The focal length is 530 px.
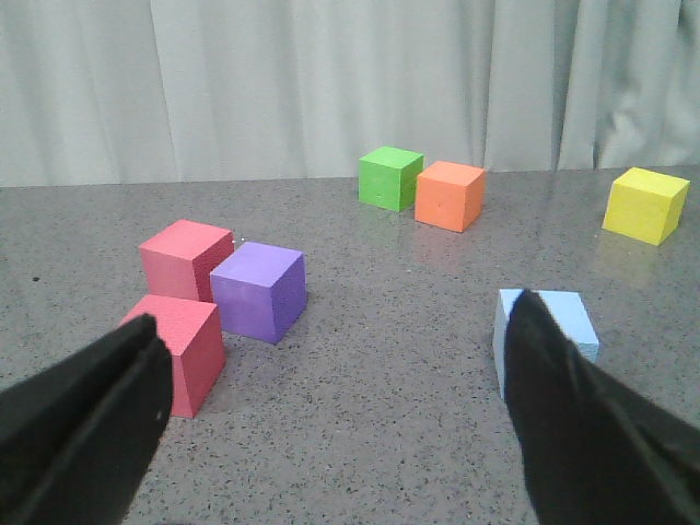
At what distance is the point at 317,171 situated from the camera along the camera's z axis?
786 millimetres

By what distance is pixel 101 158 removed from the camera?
0.77m

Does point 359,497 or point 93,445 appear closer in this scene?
point 93,445

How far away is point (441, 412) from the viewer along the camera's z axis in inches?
15.51

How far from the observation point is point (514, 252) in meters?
0.59

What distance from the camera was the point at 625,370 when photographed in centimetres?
42.9

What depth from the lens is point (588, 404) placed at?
0.08 metres

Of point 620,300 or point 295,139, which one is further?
point 295,139

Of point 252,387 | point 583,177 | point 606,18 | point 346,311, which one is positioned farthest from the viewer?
point 583,177

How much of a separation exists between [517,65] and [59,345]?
617 millimetres

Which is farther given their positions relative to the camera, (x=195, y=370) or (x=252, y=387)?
(x=252, y=387)

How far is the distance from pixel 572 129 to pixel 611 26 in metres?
0.14

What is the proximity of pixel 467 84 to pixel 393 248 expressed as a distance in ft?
0.92

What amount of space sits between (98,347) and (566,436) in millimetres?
73

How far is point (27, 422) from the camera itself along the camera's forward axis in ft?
0.21

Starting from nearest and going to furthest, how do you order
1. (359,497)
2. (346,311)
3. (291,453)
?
(359,497)
(291,453)
(346,311)

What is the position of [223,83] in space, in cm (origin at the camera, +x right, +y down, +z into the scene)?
(-17.0, -20.6, 71.9)

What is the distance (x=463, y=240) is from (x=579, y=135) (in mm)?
288

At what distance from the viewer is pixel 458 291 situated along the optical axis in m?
0.53

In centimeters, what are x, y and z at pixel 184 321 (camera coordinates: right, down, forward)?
(-12.3, 6.1, 39.6)

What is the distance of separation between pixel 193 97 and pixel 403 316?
0.43m

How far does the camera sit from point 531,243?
60.6 centimetres

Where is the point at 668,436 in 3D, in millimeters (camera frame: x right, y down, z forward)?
(40, 25, 68)
